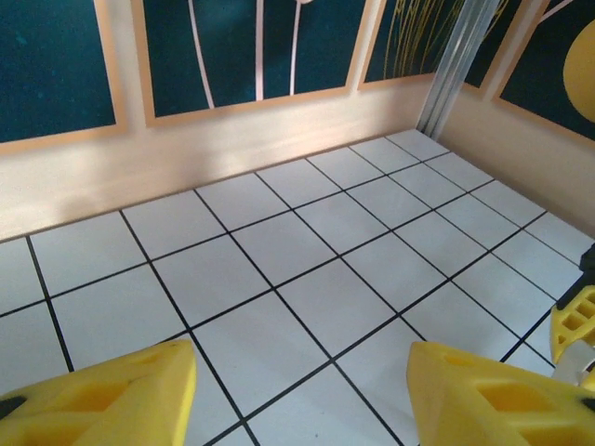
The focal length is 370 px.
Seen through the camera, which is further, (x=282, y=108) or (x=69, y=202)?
(x=282, y=108)

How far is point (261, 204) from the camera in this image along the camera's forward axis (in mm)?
510

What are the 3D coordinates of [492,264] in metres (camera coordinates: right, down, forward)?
(0.266, 0.053, 0.494)

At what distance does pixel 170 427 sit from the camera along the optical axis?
0.08 metres

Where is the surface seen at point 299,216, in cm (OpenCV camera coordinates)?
(0.6, -1.2, 50.6)

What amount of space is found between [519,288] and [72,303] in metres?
0.52

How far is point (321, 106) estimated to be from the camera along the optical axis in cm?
57.9

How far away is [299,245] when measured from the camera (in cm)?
46.3

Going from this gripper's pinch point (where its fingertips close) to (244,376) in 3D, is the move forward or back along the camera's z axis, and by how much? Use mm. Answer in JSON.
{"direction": "forward", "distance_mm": 236}

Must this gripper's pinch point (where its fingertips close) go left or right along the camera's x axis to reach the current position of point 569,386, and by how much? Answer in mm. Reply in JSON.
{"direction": "right", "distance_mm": 50}

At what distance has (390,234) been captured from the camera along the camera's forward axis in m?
0.51

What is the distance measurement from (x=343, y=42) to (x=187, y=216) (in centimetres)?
33.2

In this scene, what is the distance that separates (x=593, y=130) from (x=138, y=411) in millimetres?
753

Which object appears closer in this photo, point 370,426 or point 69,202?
point 370,426

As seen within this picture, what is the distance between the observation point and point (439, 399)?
75mm

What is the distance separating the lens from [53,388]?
0.07 meters

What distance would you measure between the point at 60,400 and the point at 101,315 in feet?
1.07

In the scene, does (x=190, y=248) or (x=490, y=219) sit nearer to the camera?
(x=190, y=248)

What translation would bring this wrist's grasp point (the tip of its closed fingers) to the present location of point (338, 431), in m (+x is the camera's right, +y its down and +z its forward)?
(0.035, 0.140, 0.214)

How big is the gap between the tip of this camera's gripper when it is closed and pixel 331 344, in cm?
28.9

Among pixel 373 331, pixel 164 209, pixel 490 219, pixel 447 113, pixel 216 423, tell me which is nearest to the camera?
pixel 216 423

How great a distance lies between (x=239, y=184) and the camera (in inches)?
21.12

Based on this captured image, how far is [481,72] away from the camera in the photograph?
27.24 inches

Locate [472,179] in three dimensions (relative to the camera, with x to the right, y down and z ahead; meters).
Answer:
(0.317, -0.081, 0.654)

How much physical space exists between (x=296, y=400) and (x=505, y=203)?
0.49 m

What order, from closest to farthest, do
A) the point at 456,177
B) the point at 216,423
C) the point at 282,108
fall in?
the point at 216,423, the point at 282,108, the point at 456,177

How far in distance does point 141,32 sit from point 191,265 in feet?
0.80
